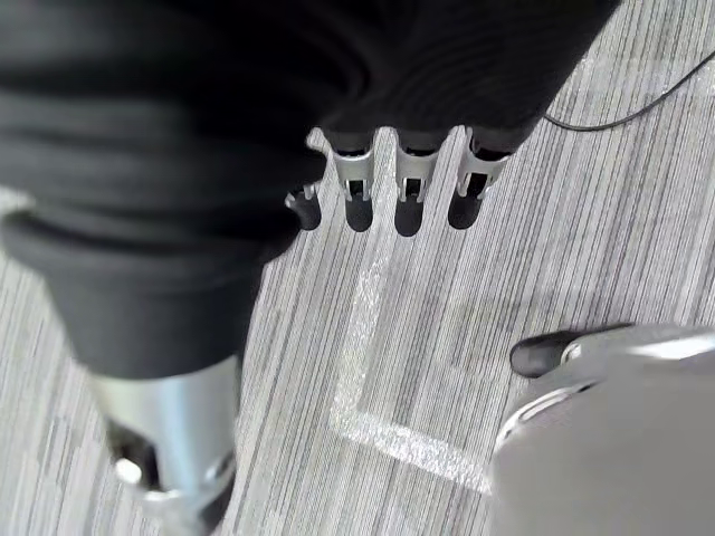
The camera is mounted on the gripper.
Estimate, in the real 3D scene, the distance from pixel (664, 298) to pixel (358, 266).
1. 0.842 m
2. 0.442 m
3. 0.232 m
Answer: 2
Depth check: which is nearer the camera, pixel (628, 98) or pixel (79, 467)?
1. pixel (79, 467)
2. pixel (628, 98)
Answer: 2
In the actual world, pixel (628, 98) is how far from pixel (117, 299)?
1. 1.014 m
2. 0.445 m
3. 1.529 m
4. 0.672 m
Answer: 4
depth of pixel (498, 221) relative to pixel (117, 299), how much more
1. 0.477 m
2. 0.675 m
Answer: 1
distance from pixel (79, 467) to pixel (283, 367)?
1. 0.374 m
2. 0.663 m
Answer: 2
